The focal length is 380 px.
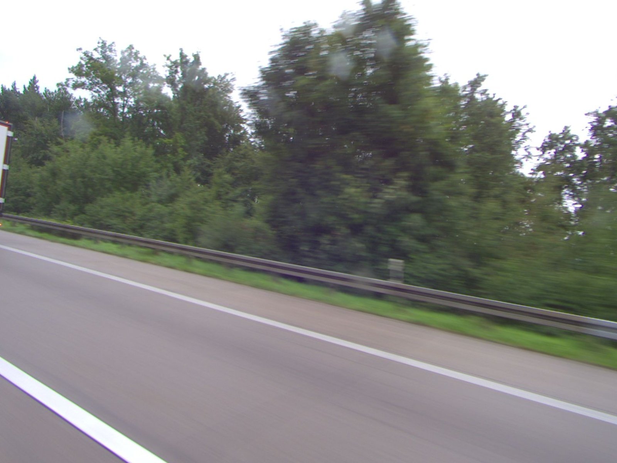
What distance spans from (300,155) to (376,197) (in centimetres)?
325

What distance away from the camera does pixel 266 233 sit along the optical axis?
1627cm

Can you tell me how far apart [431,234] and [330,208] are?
144 inches

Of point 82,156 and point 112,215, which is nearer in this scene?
point 112,215

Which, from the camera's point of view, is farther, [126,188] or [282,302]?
[126,188]

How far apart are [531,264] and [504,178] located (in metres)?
21.5

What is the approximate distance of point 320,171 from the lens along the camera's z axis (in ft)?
46.2

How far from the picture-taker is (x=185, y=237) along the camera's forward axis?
1926cm

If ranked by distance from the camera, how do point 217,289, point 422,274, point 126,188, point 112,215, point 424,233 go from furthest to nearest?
point 126,188 → point 112,215 → point 424,233 → point 422,274 → point 217,289

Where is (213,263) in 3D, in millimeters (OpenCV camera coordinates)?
(-3563, 1171, 14334)

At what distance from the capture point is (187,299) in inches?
309

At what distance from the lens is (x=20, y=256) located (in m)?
11.0

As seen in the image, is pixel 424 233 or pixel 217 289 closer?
pixel 217 289

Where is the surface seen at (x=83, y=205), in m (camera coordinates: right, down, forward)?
(-15.70, -1.77, 26.97)

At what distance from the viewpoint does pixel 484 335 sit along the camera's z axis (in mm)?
7698

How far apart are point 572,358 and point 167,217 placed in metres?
18.9

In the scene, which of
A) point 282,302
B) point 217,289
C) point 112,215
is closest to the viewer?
point 282,302

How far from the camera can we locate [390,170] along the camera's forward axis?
13499mm

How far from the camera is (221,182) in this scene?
26156mm

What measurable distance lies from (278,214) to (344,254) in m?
3.50

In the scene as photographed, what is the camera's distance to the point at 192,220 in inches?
790

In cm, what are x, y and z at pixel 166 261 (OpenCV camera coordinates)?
(-508, 104, 1366)

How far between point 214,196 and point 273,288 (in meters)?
15.4
